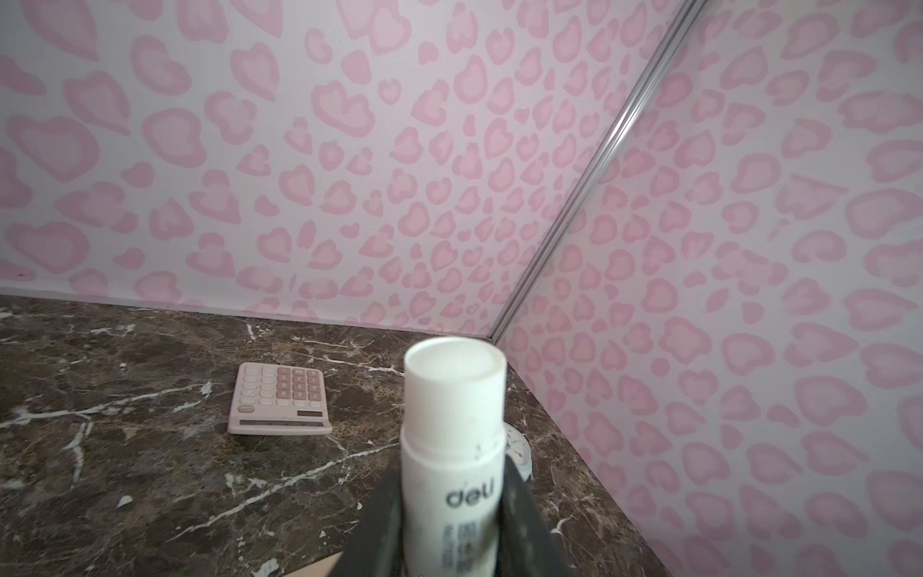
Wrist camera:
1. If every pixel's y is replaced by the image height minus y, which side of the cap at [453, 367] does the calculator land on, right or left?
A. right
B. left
B
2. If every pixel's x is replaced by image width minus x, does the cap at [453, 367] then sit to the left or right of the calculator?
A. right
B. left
B
